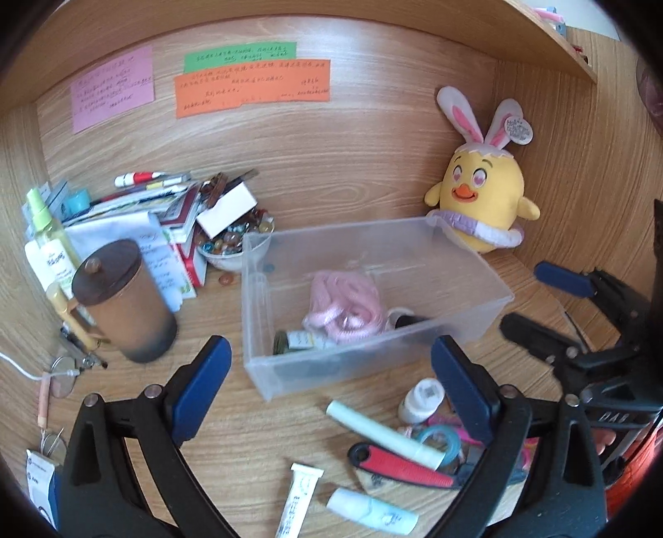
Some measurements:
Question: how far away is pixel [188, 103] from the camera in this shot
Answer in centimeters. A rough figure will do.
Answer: 24 centimeters

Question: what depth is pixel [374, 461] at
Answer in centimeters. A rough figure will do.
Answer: 15 centimeters

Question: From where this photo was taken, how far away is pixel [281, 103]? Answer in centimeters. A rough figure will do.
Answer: 29 centimeters

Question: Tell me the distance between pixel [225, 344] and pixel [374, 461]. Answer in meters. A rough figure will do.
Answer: 0.15 meters

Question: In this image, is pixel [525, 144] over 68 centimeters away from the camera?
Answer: nope

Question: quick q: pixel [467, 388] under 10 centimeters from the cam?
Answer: yep

